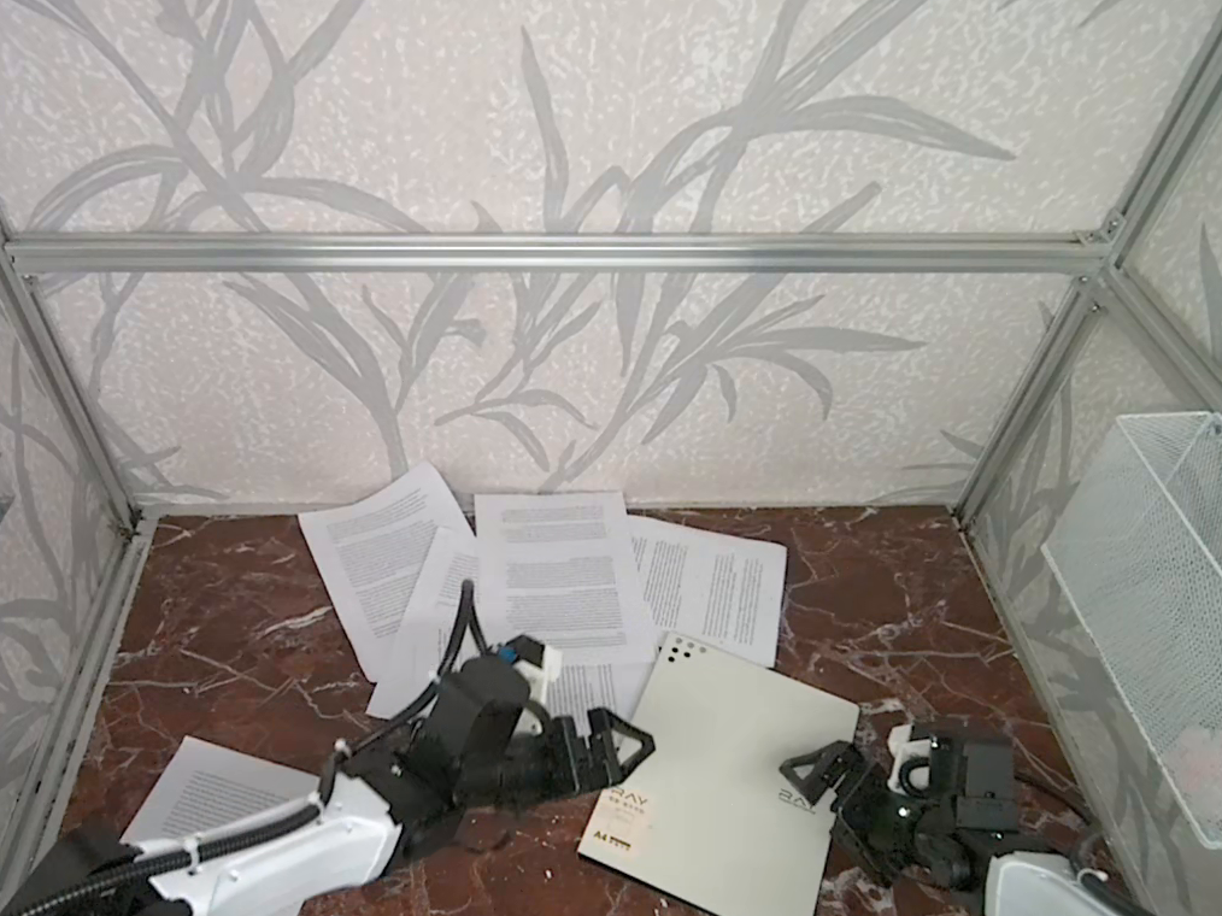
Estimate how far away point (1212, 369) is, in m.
0.847
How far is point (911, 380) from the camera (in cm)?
112.7
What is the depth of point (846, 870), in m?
0.915
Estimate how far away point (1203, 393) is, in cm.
82.7
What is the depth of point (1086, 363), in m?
1.046
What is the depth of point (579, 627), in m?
1.109
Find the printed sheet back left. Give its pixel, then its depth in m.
(377, 539), 1.215 m
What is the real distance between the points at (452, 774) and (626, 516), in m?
0.658
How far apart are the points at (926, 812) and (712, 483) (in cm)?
60.3
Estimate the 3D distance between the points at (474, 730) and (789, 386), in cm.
72.0
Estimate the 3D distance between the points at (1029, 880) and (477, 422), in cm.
81.1
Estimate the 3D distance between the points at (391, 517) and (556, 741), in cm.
57.9
